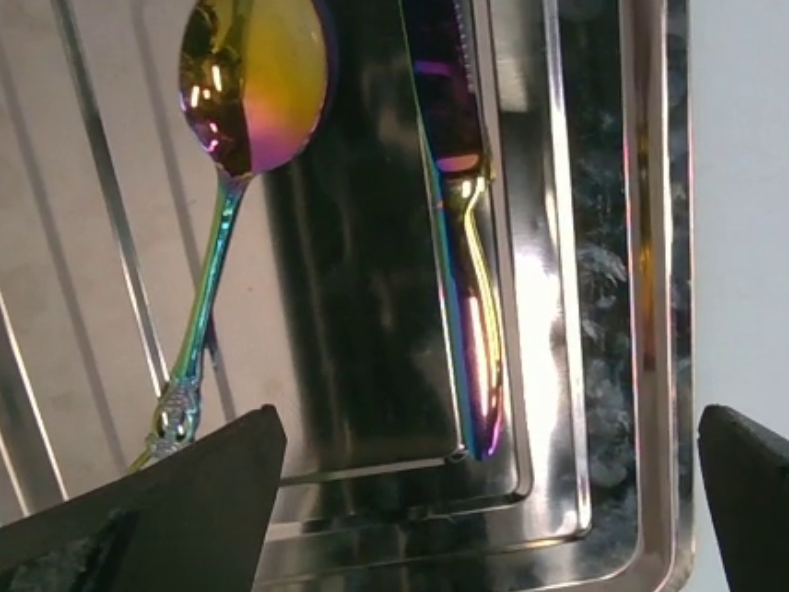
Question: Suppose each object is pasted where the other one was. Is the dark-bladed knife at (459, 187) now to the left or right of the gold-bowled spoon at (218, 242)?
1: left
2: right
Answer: 1

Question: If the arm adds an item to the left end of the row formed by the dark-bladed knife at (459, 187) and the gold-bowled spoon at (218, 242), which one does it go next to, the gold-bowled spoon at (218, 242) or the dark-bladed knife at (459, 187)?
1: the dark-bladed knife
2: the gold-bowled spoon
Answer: 2

